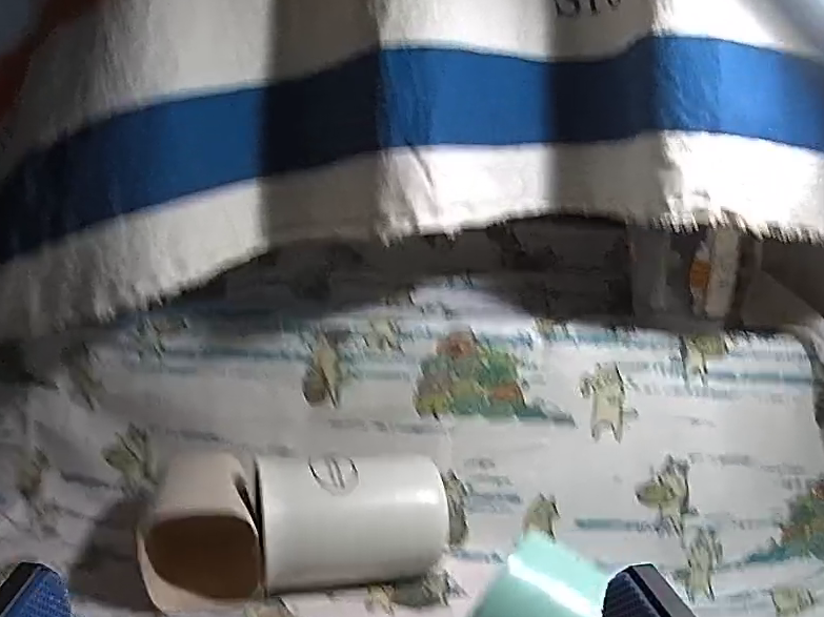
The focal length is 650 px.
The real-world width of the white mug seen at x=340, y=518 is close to seventy-nine millimetres.
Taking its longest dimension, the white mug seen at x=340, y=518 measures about one hundred twelve millimetres.
